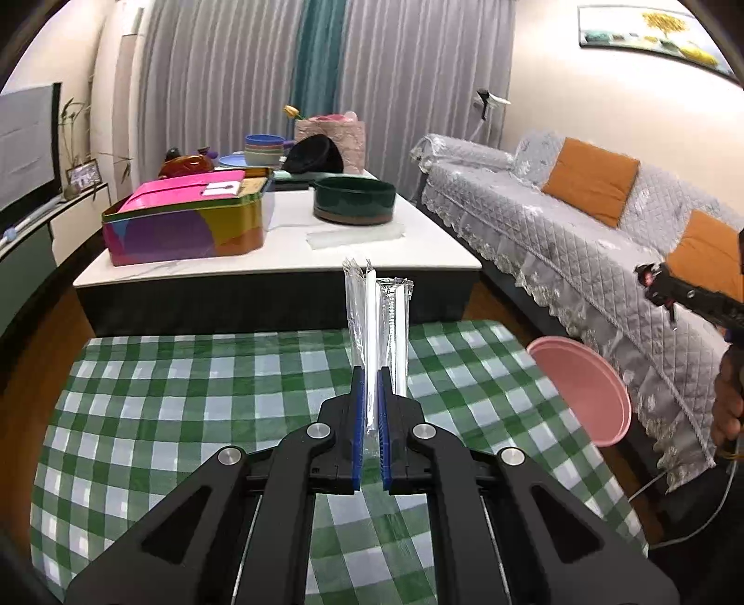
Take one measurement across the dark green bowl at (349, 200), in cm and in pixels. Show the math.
Actual size ≈ 13.0 cm
Opposite edges: (314, 197), (393, 203)
Apparent size = sqrt((393 - 314)^2 + (203 - 197)^2) = 79 px
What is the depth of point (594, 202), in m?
1.00
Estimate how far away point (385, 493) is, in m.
0.21
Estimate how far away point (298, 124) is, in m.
0.70
